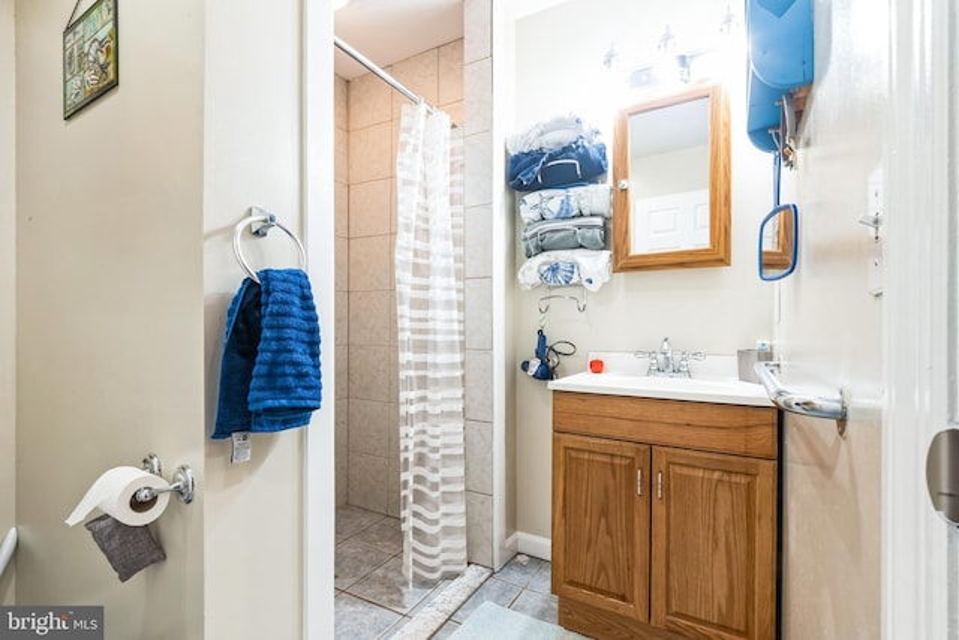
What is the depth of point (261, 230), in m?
0.854
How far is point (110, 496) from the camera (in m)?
0.785
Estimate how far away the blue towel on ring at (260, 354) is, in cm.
79.7
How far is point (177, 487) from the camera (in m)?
0.796
